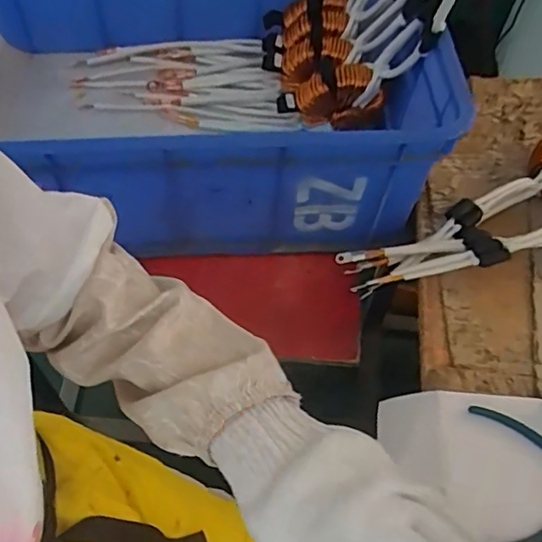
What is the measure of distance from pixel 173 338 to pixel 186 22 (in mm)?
731

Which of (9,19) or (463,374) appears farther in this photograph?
(9,19)

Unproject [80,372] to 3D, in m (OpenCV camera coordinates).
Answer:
(-0.133, 0.071, 0.383)

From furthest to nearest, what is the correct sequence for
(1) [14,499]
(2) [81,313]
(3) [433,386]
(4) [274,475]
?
1. (3) [433,386]
2. (2) [81,313]
3. (4) [274,475]
4. (1) [14,499]

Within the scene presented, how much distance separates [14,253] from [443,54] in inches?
21.80

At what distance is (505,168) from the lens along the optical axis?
0.765 m

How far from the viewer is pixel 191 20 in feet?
3.071

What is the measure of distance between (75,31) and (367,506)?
86.8 cm

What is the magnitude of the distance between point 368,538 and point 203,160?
413mm

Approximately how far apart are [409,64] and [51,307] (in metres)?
0.534

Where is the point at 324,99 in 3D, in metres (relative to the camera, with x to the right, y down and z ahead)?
(0.067, -0.220, 0.771)

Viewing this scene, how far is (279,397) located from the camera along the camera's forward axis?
340mm

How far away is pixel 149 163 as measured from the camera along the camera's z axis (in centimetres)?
59.5

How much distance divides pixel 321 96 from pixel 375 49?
8.6 centimetres

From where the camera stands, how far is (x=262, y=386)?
33.1cm

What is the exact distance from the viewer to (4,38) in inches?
34.87

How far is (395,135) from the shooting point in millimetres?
582

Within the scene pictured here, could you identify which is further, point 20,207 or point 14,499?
point 20,207

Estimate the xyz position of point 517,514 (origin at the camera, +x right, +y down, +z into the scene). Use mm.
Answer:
(208, 208, 500)

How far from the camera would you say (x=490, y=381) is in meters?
0.600

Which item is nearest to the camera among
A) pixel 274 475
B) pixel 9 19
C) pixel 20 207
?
pixel 20 207

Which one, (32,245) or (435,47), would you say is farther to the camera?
(435,47)

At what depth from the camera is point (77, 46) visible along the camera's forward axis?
3.025 feet
